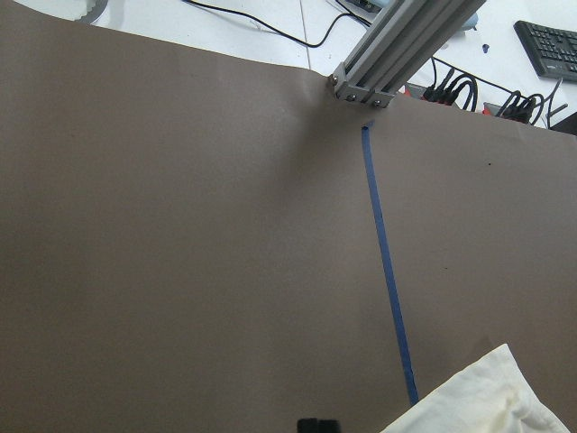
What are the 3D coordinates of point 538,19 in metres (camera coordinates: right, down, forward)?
(0.594, -0.475, 0.990)

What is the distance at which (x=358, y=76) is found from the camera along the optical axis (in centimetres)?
42.6

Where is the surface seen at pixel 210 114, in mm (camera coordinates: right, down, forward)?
(-72, -96, 384)

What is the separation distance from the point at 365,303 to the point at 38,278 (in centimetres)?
25.7

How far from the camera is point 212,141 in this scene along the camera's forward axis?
1.227 ft

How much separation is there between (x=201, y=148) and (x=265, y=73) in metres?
0.119

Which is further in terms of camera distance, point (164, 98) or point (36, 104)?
point (164, 98)

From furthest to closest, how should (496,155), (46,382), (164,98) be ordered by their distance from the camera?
(496,155) > (164,98) > (46,382)

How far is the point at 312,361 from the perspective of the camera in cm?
33.5

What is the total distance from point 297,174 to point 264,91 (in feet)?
0.309

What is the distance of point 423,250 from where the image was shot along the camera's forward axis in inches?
16.79

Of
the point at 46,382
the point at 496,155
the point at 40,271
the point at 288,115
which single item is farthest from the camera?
the point at 496,155

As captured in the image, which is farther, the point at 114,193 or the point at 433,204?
the point at 433,204

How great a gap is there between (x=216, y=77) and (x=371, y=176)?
18.4 centimetres

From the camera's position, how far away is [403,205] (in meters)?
0.439

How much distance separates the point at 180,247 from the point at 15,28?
225 mm

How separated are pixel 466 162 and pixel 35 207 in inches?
17.78

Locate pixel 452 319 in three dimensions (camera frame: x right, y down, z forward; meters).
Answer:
(0.159, 0.098, 0.408)

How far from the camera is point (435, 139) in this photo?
50.0 cm

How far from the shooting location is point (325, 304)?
1.177 ft

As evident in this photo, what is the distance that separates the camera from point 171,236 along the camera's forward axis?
1.073 ft

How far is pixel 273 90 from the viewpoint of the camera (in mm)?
426

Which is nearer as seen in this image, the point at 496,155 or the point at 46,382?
the point at 46,382
